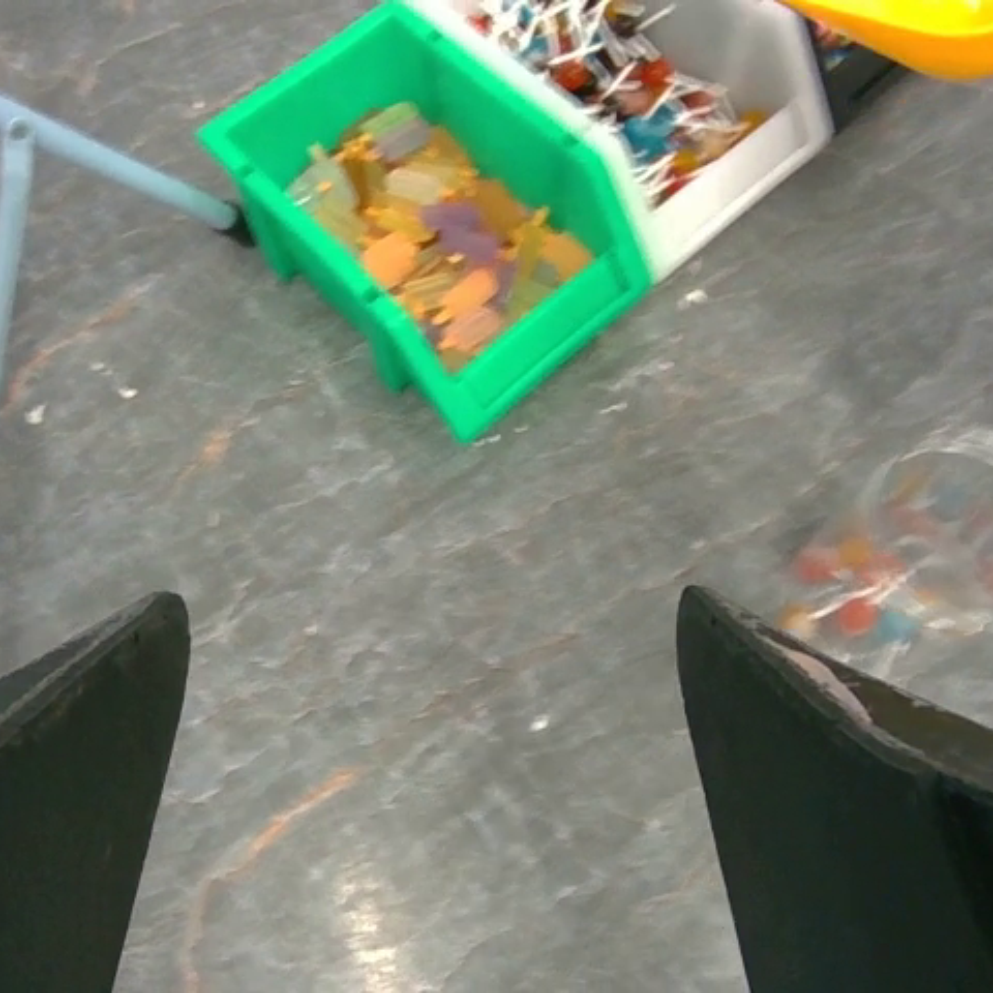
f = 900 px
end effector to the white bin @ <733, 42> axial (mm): 361
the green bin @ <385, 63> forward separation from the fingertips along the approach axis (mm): 351
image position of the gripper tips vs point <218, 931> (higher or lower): higher
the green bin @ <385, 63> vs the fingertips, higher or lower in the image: higher
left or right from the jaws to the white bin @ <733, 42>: right
